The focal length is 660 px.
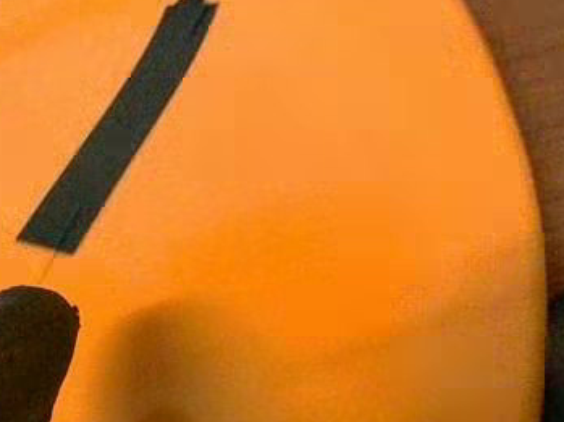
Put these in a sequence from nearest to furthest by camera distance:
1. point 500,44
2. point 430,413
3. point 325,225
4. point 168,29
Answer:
point 430,413
point 325,225
point 500,44
point 168,29

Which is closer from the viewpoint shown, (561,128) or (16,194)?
(561,128)

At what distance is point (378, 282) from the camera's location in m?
0.106

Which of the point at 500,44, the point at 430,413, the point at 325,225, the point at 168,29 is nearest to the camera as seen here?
the point at 430,413

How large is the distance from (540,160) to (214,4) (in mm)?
90

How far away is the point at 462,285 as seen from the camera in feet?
0.329

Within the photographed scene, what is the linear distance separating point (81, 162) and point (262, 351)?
0.070 m

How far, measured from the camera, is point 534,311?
0.095 metres

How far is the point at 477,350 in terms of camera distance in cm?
9.4

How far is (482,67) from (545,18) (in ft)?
0.106

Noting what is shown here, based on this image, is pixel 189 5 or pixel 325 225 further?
pixel 189 5

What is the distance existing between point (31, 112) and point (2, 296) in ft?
0.294

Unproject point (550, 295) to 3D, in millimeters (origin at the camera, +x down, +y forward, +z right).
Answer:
(13, 105, 42)

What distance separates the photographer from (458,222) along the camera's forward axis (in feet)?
0.350

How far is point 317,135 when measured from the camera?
0.129 meters

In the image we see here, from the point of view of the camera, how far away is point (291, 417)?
9.9cm

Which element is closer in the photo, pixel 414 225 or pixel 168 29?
pixel 414 225

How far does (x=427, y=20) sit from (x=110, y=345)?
0.287ft

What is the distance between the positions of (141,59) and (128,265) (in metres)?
0.063

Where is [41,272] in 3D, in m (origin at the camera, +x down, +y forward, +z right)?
(0.013, 0.131, -0.050)

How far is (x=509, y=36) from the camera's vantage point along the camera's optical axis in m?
0.142

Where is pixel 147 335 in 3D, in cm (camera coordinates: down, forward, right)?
(2.2, 11.5, -2.4)

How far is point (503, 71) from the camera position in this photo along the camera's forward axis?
0.135m
